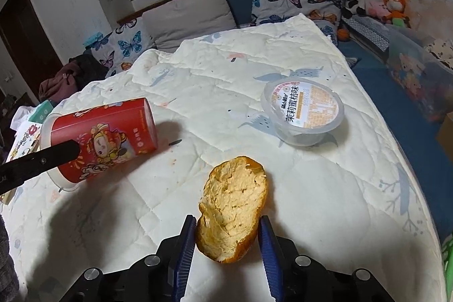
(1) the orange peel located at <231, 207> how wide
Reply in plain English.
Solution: A grasp on the orange peel located at <231, 207> requires a jaw opening of about 39mm.
